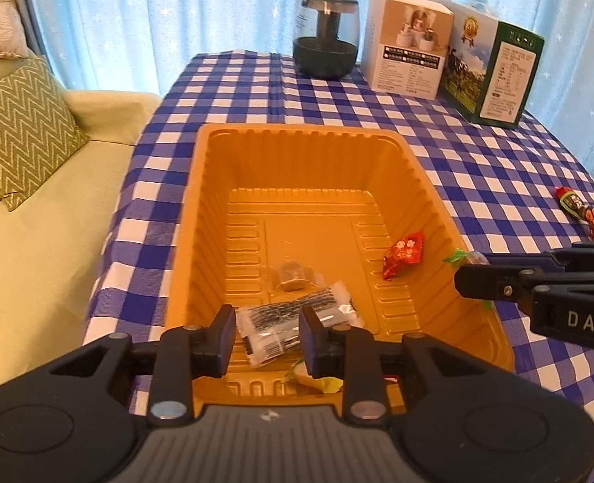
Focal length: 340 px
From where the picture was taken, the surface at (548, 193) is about 43.6 centimetres away.
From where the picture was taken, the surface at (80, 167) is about 88.3 centimetres away.
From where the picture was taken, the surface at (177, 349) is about 8.4 centimetres away.
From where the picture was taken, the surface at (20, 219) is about 72.4 centimetres away.
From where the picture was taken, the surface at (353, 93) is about 56.6 centimetres away.
